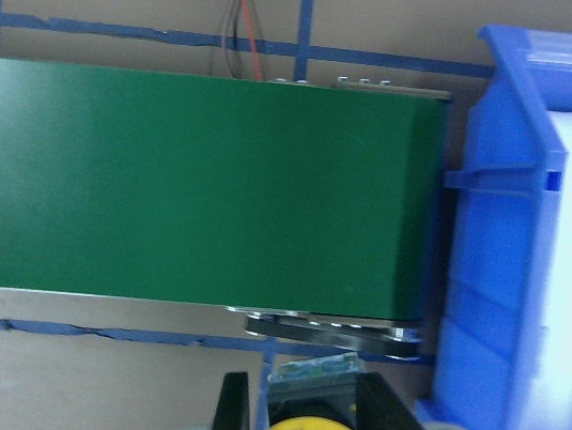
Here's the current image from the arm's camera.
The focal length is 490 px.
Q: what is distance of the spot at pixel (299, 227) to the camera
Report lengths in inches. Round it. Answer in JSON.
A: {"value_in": 13}
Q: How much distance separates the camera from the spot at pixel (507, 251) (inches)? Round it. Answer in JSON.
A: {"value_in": 12}
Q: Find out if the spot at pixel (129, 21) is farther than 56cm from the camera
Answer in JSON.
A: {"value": false}
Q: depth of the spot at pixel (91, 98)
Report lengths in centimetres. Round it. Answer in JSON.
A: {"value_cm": 31}
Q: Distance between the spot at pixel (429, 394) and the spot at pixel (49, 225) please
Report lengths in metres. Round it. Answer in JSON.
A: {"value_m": 0.32}
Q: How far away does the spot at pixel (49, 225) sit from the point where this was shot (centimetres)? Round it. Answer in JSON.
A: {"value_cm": 32}
